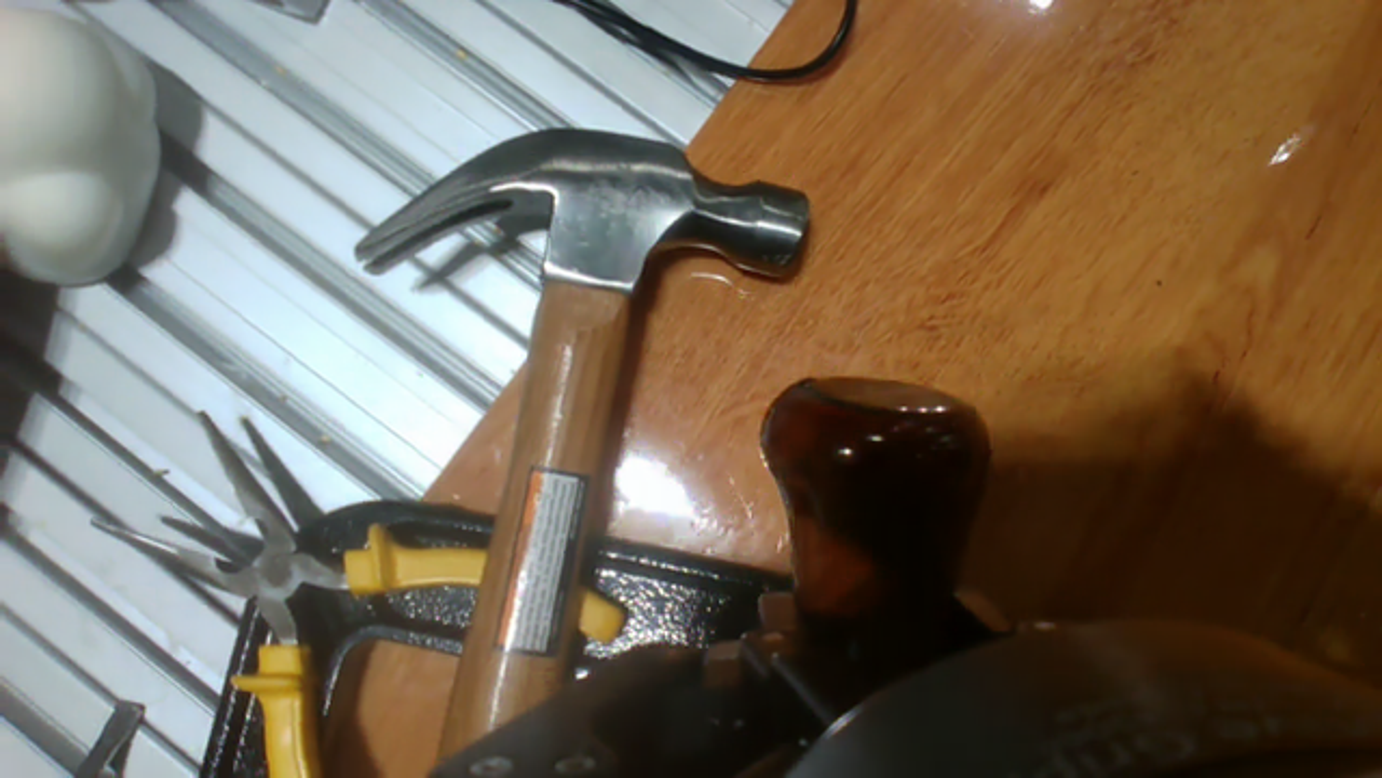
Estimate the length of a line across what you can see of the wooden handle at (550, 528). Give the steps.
True size ≈ 2.7 cm
Edges: (498, 517), (584, 536)
Size in pixels = √((584 − 498)² + (536 − 517)²) = 88 px
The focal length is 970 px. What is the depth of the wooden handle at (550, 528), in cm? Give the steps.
Depth = focal length × true size ÷ size in pixels = 970 × 2.7 ÷ 88 = 29.8 cm
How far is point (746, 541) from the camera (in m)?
0.333
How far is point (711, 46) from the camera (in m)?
0.354
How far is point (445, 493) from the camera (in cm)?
33.9
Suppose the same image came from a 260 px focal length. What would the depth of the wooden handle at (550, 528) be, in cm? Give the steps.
Depth = focal length × true size ÷ size in pixels = 260 × 2.7 ÷ 88 = 8.0 cm
